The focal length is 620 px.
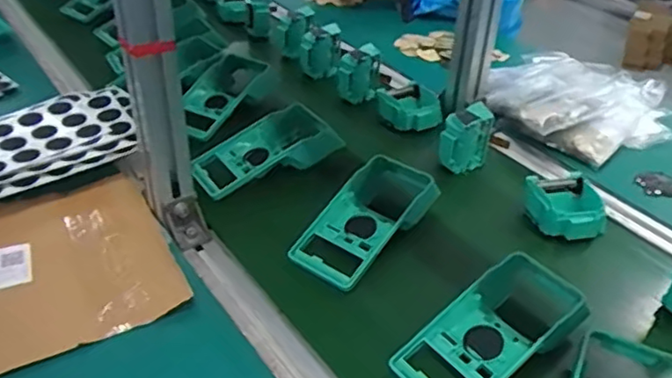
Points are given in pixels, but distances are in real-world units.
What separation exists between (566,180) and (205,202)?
0.43 meters

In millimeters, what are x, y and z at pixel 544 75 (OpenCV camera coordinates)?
(289, -157, 850)

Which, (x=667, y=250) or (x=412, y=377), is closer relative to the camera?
(x=412, y=377)

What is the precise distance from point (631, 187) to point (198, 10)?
860 mm

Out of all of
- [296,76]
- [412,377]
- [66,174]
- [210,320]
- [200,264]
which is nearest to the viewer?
[412,377]

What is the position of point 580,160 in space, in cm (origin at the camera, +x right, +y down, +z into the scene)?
(33.0, -3.8, 82.8)

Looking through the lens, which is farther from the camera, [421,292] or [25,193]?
[421,292]

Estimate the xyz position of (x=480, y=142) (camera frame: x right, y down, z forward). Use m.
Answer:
(0.188, -0.060, 0.802)

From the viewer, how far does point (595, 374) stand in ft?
1.79

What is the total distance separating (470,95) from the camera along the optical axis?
89.1 centimetres

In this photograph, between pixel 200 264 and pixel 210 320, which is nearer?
pixel 210 320

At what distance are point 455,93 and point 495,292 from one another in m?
0.37

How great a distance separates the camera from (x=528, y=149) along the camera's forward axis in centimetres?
82.8

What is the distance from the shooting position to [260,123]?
80.4 cm

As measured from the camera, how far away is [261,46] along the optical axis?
47.22 inches

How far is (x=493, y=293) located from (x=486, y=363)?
92mm

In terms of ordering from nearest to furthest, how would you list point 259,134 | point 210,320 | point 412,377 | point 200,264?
point 412,377 → point 210,320 → point 200,264 → point 259,134

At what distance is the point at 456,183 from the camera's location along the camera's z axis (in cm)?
82.3

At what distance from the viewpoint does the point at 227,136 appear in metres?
0.80

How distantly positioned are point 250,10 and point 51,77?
1.321 ft

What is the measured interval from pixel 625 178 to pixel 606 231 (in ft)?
0.42

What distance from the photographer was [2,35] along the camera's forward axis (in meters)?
1.03

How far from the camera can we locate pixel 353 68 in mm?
927
